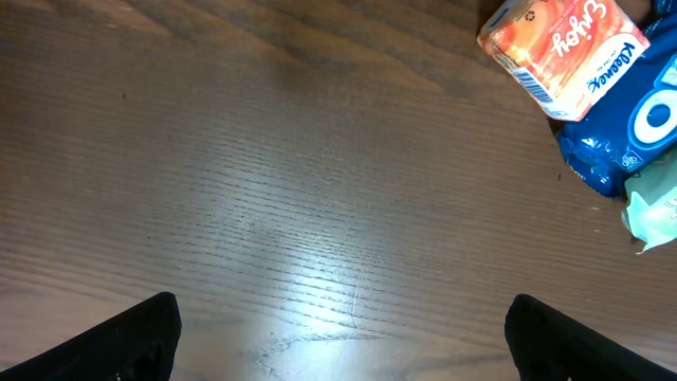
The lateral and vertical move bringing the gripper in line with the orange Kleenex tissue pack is 5 in right and 2 in up.
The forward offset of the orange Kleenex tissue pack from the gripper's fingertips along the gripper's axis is 5 in.
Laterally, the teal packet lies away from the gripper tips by 7 in right.
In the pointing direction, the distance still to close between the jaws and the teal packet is 4 in.
